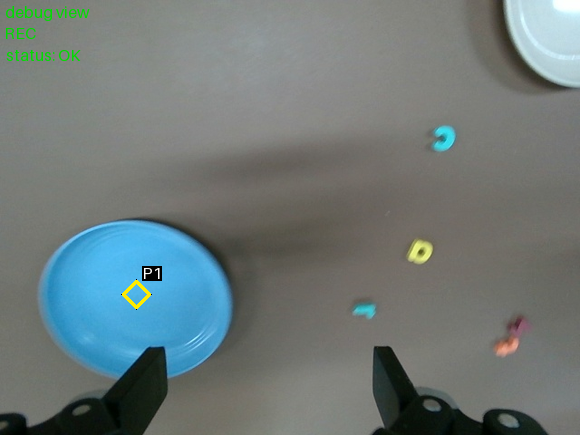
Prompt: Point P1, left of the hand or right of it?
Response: left

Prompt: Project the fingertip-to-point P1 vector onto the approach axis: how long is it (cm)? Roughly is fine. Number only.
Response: 23

